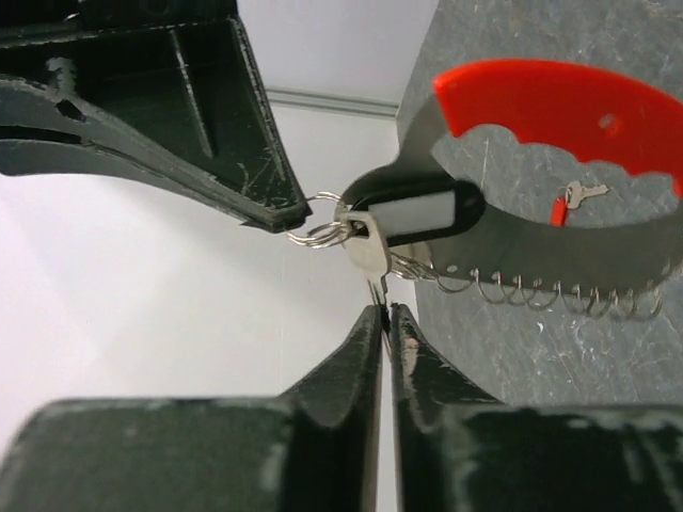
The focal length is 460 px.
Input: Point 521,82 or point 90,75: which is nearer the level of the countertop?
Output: point 521,82
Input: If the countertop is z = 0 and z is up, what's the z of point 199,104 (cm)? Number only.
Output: 29.2
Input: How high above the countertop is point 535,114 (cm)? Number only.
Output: 19.5
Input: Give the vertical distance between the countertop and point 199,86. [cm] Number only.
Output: 29.3
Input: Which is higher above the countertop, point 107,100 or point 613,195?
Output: point 107,100
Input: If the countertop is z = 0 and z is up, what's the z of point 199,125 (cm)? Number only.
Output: 29.2
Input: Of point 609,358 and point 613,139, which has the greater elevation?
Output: point 613,139
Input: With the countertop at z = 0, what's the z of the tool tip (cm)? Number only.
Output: 22.9
